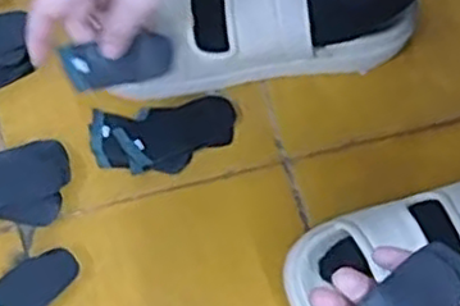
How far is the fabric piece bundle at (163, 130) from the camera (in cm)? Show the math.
Edges: (90, 147), (236, 128)
True span ≈ 10.9 cm
Span in the image = √((236 − 90)² + (147 − 128)²) = 147 px
Focal length ≈ 800 px
Distance = focal length × true span / span in the image = 800 × 10.9 / 147 = 59.3 cm
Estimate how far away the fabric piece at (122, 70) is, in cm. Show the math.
Edges: (65, 72), (173, 50)
True span ≈ 7.3 cm
Span in the image = √((173 − 65)² + (72 − 50)²) = 110 px
Distance = focal length × true span / span in the image = 800 × 7.3 / 110 = 53.1 cm
